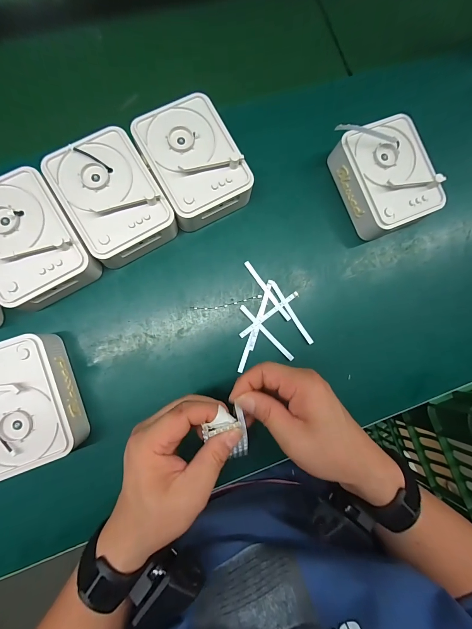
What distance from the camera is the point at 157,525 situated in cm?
20.4

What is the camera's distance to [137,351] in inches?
13.03

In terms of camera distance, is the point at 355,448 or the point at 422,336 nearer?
the point at 355,448

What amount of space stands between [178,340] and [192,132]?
9.22 inches

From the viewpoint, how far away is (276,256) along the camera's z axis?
355 mm

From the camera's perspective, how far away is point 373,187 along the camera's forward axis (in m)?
0.329

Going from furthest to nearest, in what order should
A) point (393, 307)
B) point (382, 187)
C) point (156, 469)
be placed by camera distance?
1. point (393, 307)
2. point (382, 187)
3. point (156, 469)

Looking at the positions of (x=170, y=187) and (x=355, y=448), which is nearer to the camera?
(x=355, y=448)

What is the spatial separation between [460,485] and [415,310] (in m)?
0.229

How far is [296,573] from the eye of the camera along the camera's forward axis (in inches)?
9.19

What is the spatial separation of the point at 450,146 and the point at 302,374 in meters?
0.427

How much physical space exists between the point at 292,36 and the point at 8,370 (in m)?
0.591

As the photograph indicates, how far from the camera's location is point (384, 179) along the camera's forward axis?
330 millimetres

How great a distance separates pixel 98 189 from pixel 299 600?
0.412m

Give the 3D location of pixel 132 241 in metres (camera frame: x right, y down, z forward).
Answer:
(-0.111, -0.077, 0.302)

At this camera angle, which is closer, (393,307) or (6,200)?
(6,200)

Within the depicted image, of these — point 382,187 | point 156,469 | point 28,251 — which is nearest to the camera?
point 156,469

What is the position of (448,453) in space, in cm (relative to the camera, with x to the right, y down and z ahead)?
(27.4, 18.0, 36.6)

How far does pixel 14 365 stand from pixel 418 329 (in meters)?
0.471

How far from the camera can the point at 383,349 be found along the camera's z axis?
36.8 cm

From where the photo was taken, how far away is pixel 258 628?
0.215 metres

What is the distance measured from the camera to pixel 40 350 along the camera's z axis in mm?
280

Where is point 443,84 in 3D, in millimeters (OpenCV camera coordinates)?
(306, -339, 419)
